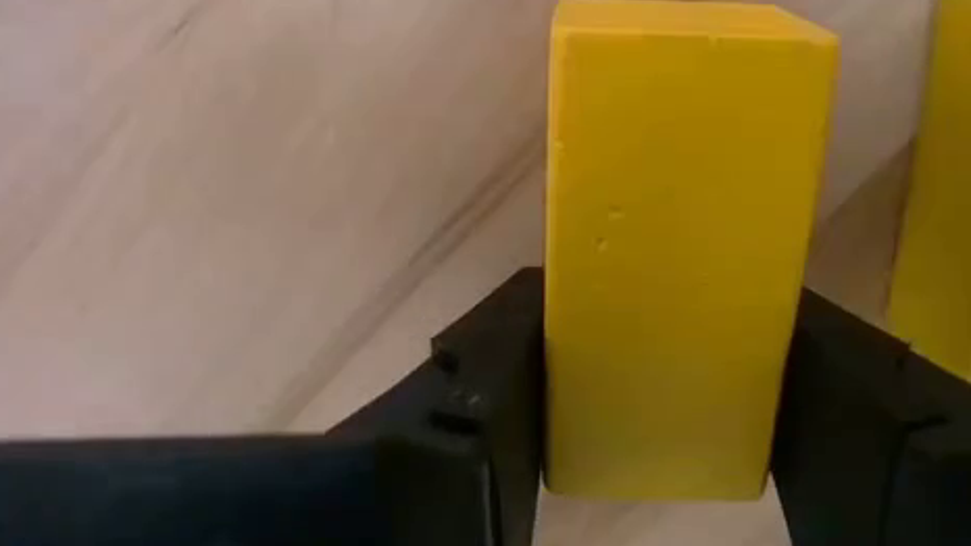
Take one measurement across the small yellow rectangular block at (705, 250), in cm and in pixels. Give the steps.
True span ~ 2.8 cm
Edge pixels: (547, 246), (805, 254)
Span in pixels = sqrt((805 - 547)**2 + (254 - 246)**2) = 258 px
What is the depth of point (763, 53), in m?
0.066
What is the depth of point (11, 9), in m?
0.092
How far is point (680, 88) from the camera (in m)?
0.067
